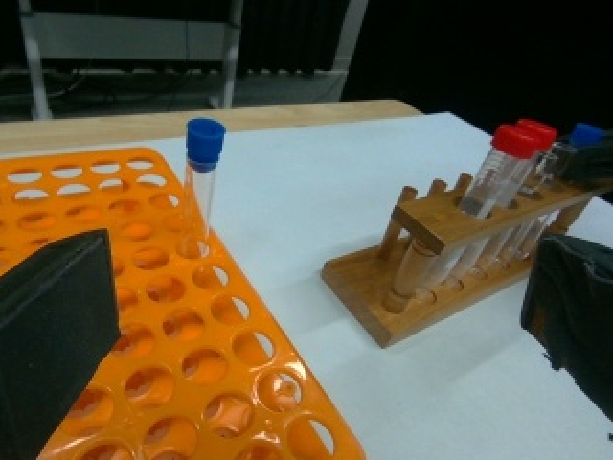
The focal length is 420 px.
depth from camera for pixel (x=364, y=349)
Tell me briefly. 254 mm.
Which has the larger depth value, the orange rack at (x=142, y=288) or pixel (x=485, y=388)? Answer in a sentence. Pixel (x=485, y=388) is farther.
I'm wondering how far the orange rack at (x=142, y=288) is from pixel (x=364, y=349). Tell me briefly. Approximately 137 mm.
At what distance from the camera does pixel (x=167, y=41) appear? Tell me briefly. Depth: 1610 mm.
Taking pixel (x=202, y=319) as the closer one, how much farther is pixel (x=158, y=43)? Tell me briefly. Around 1409 mm deeper.
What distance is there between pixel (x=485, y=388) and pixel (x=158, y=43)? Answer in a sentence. It comes to 1720 mm.
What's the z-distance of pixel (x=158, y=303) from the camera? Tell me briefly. 182 mm from the camera.
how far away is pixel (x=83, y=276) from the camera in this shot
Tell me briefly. Maybe 71 mm.
